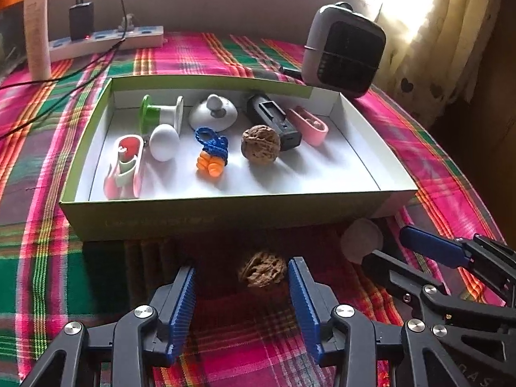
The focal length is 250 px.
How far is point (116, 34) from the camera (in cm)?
30.7
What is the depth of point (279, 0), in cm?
46.7
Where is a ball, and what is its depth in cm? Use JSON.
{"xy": [361, 239], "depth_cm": 14.7}
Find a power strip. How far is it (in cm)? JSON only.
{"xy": [107, 43], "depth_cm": 29.8}
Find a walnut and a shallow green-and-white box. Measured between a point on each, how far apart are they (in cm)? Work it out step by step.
Walnut: at (260, 142), depth ~ 17.0 cm
Shallow green-and-white box: at (227, 215), depth ~ 12.9 cm
Offset in the image plane ~ 5.3 cm
Depth offset = 17.0 - 12.9 = 4.1 cm
Distance = sqrt(offset in the image plane**2 + depth offset**2) = sqrt(5.3**2 + 4.1**2) = 6.7 cm
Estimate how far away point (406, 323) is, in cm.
6.4
